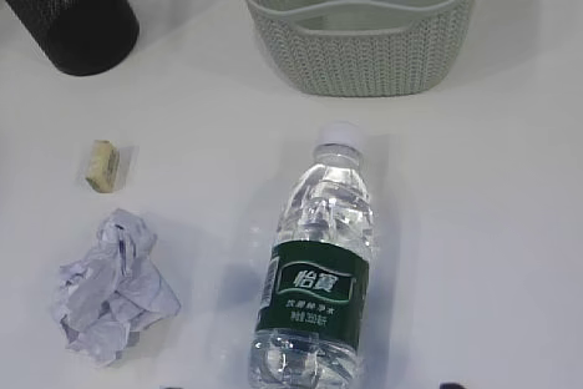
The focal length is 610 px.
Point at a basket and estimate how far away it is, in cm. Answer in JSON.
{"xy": [366, 51], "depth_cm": 38.9}
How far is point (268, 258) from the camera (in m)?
0.411
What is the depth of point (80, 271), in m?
0.375
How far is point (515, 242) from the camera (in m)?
0.388
